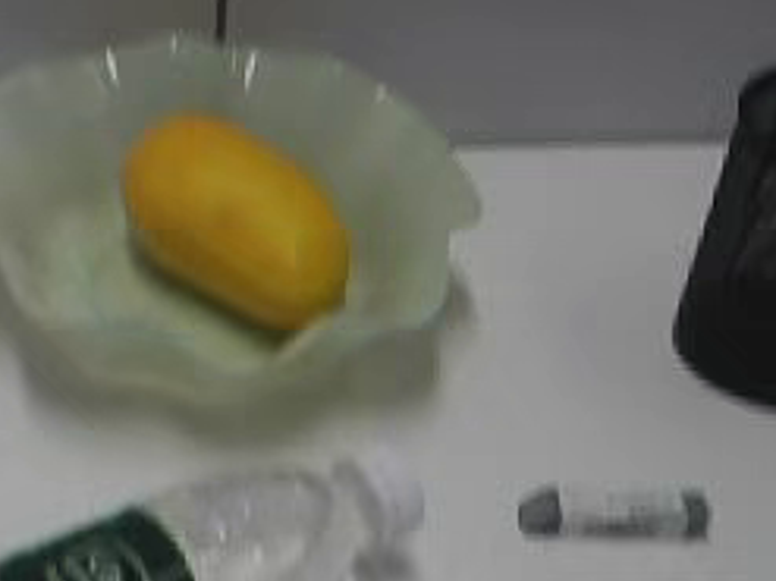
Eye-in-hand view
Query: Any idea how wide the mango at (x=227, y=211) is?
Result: 6.3 cm, roughly.
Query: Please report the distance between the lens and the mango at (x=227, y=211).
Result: I'd estimate 59.3 cm.
